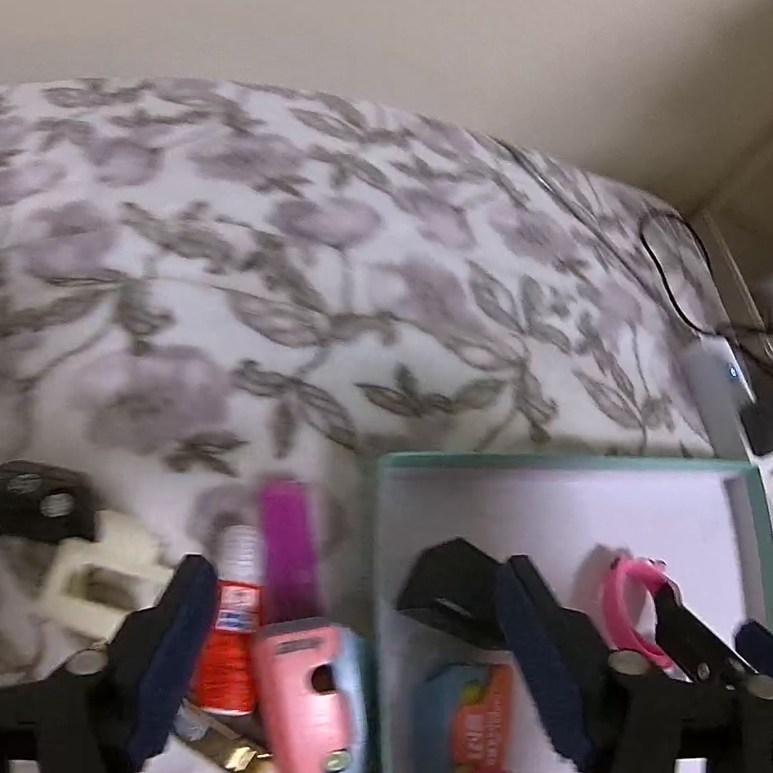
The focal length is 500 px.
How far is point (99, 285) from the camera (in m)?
0.227
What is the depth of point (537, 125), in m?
0.393
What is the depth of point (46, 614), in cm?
15.0
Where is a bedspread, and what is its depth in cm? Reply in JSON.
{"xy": [111, 282], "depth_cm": 23.0}
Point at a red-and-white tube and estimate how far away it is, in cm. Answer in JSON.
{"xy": [230, 637], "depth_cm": 17.4}
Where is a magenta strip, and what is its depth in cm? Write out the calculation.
Pixel: (287, 535)
Opposite edges: (263, 551), (316, 546)
Size in the image = √((316 - 263)² + (551 - 546)²) = 53 px
Real size ≈ 2.3 cm
Depth = focal length × real size / size in the image = 500 × 2.3 / 53 = 21.7 cm
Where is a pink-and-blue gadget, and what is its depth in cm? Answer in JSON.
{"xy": [319, 699], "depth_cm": 16.5}
